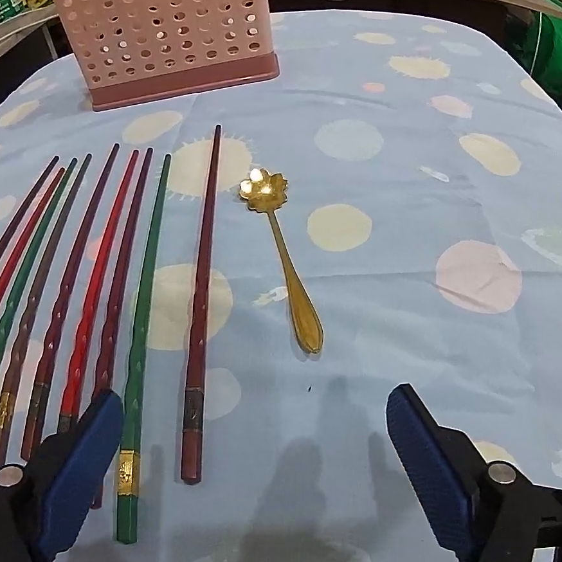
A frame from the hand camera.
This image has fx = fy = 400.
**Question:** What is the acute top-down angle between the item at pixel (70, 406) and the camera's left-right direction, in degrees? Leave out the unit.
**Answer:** 88

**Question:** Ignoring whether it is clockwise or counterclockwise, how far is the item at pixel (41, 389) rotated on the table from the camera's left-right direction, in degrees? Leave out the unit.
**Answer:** 76

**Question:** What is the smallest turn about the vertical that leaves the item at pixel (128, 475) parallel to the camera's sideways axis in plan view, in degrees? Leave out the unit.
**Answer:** 90

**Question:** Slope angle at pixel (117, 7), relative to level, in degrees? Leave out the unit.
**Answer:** 89

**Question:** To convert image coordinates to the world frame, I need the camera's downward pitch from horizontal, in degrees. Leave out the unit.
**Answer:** 54

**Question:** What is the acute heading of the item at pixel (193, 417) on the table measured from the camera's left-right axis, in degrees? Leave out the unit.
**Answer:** 90

